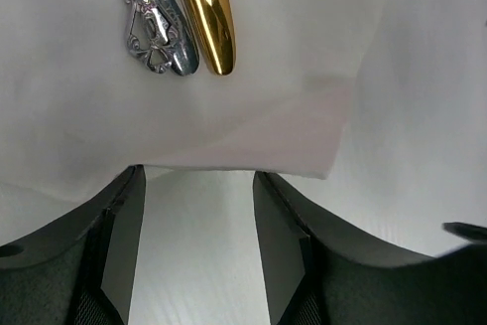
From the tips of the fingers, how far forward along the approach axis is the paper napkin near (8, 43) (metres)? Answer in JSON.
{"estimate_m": 0.029}
